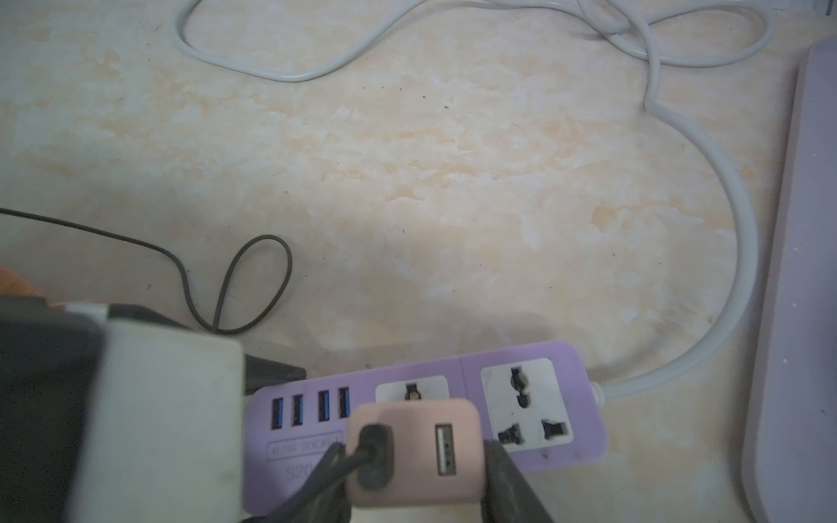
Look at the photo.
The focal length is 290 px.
(1) Across and up/down, how far is the pale pink plug adapter at (437, 433) from where the TCP is pointing? I need it in centimeters. Leave out the unit. Positive means left and down.
Solution: -0.6, -1.9
(2) Find: distance between gripper tips and the power strip at (527, 384). I need it in centimeters. Leave out the unit.
Solution: 5.3
(3) Say the depth of the pale pink plug adapter at (437, 433). I need it in centimeters. Leave out the unit.
Solution: 7.7
